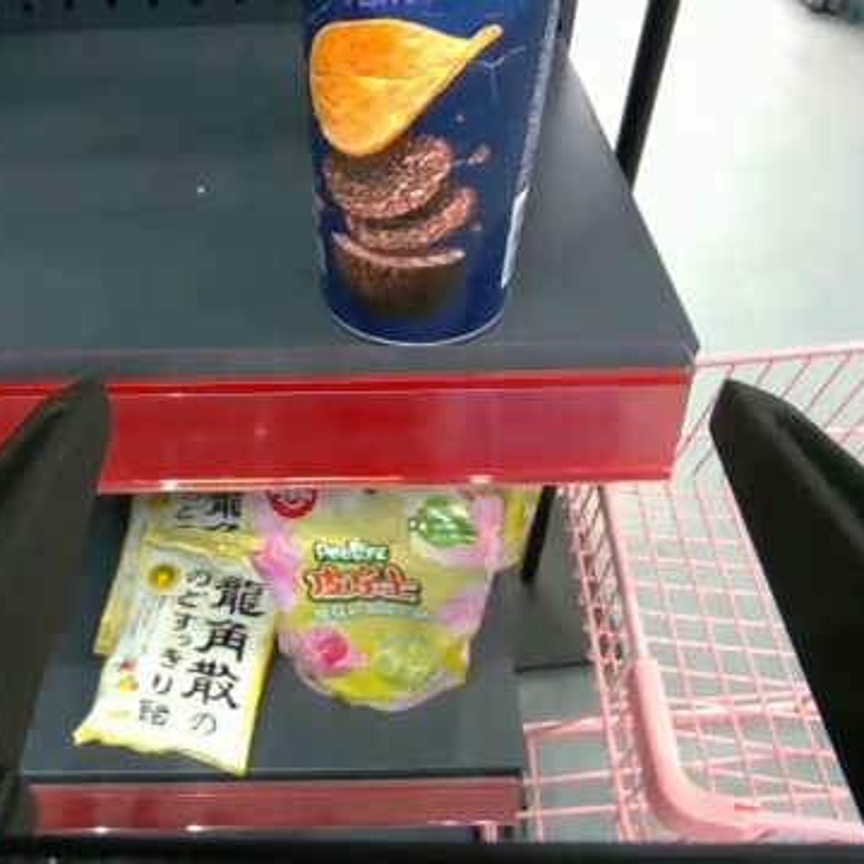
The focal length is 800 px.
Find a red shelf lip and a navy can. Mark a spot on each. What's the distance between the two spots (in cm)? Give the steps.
Red shelf lip: at (577, 423), depth ≈ 27.0 cm
Navy can: at (428, 68), depth ≈ 20.0 cm
Difference across the image ≈ 10.5 cm
Depth difference = 27.0 - 20.0 = 7.0 cm
Distance = sqrt(difference across the image^2 + depth difference^2) = sqrt(10.5^2 + 7.0^2) = 12.6 cm
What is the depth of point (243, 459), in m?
0.27
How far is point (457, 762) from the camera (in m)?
0.58
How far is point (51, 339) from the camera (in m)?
0.28
